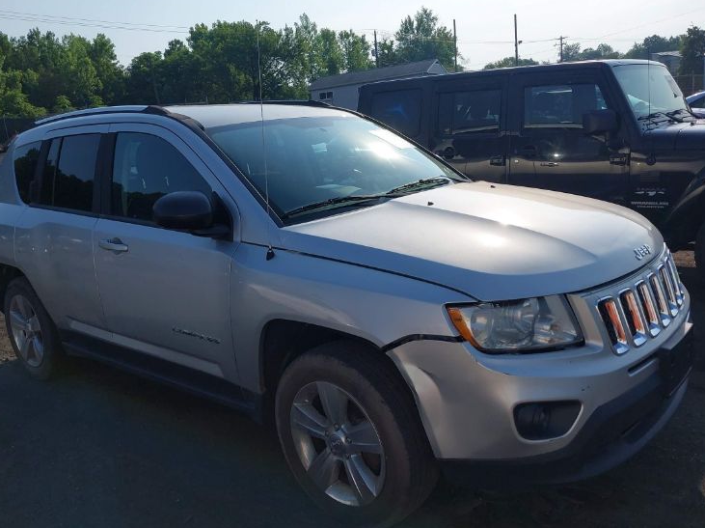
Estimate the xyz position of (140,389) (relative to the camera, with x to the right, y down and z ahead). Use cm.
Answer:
(-149, 88, 484)

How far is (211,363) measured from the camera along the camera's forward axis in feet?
11.4

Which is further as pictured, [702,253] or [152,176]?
[702,253]

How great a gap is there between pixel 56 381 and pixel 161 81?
60898 mm

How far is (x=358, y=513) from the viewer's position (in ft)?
9.67

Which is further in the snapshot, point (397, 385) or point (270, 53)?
point (270, 53)

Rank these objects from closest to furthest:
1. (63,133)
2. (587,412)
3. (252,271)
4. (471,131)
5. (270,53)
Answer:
(587,412)
(252,271)
(63,133)
(471,131)
(270,53)

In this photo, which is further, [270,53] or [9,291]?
[270,53]

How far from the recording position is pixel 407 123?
770 cm

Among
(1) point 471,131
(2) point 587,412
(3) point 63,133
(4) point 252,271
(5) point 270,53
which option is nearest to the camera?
(2) point 587,412

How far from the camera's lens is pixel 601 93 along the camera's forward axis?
21.1 ft

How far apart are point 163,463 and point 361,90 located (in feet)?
19.2

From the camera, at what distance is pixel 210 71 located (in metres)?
37.0

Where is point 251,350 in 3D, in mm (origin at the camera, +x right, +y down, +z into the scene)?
(-468, 401, 3205)

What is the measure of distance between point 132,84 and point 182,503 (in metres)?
75.0

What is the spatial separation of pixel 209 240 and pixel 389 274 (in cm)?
107

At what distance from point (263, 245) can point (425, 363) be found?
3.28ft

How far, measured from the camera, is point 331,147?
397cm

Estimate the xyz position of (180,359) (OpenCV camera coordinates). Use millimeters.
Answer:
(-906, 504, 3651)

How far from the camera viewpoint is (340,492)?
303 cm

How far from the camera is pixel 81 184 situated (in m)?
4.31

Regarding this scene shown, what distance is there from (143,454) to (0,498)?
0.73m

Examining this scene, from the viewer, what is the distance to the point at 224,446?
389cm
